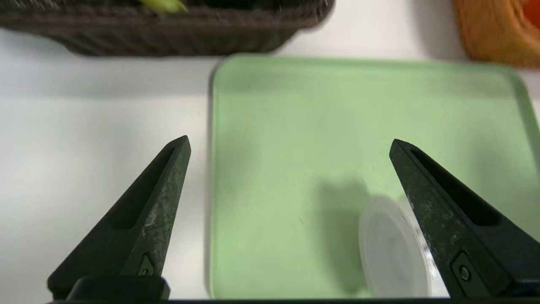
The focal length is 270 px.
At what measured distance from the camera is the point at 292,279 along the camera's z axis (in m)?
0.259

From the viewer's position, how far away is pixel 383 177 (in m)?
0.297

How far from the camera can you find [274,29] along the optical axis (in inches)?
8.73

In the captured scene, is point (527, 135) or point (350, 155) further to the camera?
point (527, 135)

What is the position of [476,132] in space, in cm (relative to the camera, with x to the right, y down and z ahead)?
(25.1, -2.6, 32.6)

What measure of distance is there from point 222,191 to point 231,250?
0.057m

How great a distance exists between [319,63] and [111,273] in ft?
1.022

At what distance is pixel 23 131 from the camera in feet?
0.883

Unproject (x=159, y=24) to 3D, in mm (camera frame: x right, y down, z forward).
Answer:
(-84, -99, 206)

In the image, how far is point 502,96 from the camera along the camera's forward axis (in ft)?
1.131

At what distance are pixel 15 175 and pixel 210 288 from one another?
0.705 feet

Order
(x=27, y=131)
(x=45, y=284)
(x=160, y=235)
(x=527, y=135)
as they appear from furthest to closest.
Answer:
1. (x=527, y=135)
2. (x=27, y=131)
3. (x=45, y=284)
4. (x=160, y=235)

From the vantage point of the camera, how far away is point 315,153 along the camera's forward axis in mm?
297

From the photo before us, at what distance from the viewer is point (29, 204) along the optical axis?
252mm

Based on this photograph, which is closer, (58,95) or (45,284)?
(45,284)

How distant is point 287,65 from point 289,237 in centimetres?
19.4

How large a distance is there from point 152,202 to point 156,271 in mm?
21

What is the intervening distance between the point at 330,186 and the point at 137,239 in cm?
23.9

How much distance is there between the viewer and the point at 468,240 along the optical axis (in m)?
0.075

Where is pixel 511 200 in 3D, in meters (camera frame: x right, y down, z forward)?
(0.276, 0.053, 0.306)

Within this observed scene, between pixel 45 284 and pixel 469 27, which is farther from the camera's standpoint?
pixel 469 27

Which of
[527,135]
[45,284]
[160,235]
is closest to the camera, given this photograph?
[160,235]

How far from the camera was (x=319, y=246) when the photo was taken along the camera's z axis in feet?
0.885
